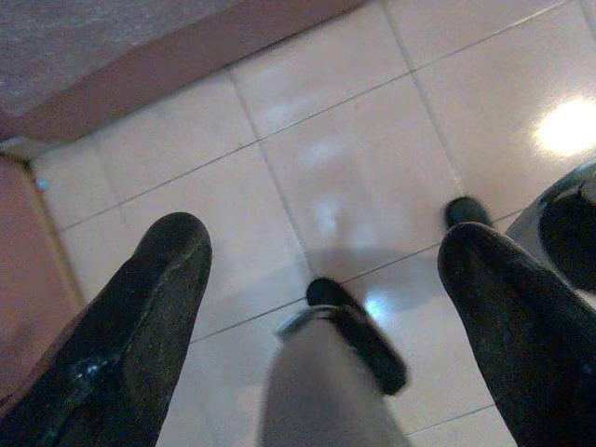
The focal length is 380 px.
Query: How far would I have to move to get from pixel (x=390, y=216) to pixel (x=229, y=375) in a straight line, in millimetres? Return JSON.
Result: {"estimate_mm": 412}
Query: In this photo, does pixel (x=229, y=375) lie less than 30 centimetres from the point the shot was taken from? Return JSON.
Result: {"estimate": false}
